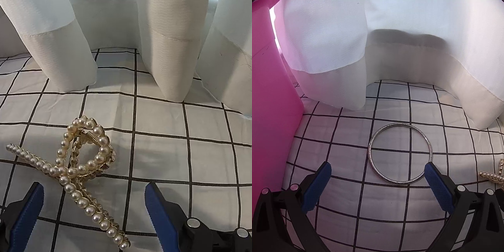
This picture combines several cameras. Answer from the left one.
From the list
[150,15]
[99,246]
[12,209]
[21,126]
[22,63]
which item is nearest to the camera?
[12,209]

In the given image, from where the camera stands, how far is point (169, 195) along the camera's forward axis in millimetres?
124

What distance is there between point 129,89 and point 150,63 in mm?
34

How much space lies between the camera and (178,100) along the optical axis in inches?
6.68

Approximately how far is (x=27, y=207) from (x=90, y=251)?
0.055 meters

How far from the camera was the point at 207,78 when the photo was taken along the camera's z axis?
0.177 meters

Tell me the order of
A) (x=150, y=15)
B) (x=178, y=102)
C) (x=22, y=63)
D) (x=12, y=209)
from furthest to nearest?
(x=22, y=63)
(x=178, y=102)
(x=150, y=15)
(x=12, y=209)

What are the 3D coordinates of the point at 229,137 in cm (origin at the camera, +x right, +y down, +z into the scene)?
(10.1, 0.8, 15.5)

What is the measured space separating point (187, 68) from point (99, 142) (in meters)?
0.097

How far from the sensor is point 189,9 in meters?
0.098

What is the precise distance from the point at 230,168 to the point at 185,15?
0.125 meters

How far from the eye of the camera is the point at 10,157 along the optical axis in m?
0.132

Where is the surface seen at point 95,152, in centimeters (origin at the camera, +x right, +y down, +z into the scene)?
(-2.4, 2.1, 13.9)

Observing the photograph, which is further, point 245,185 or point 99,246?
point 245,185

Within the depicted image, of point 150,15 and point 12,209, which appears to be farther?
point 150,15

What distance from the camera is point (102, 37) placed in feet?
0.692

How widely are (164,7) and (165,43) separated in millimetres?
31

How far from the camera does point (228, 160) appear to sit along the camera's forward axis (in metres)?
0.141

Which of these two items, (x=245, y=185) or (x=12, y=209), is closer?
(x=12, y=209)

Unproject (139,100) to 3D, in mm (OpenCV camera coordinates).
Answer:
(13, -23, 170)

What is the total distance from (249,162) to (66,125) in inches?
6.85

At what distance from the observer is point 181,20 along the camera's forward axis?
0.106 metres

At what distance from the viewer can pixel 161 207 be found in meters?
0.089
